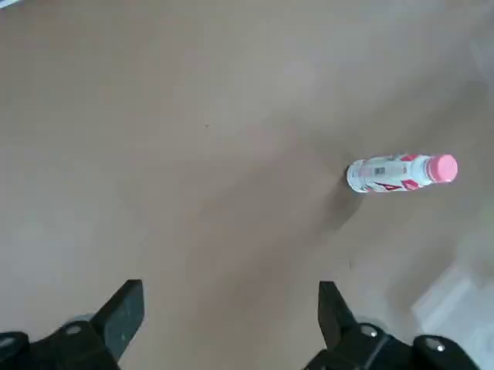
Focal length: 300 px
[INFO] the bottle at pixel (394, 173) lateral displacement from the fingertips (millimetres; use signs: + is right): 243
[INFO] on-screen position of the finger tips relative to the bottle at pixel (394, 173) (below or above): below
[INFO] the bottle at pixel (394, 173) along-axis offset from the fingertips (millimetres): 347
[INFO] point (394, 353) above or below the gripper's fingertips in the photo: below
